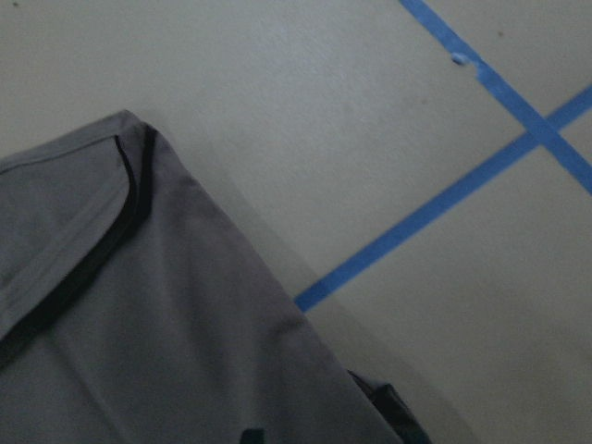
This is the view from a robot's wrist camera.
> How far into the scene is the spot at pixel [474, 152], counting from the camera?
Approximately 0.225 m
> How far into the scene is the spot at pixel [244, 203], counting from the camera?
Approximately 0.250 m
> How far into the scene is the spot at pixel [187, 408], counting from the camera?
Approximately 0.232 m
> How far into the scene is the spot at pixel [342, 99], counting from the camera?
Approximately 0.250 m
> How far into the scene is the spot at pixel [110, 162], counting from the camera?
Approximately 0.277 m
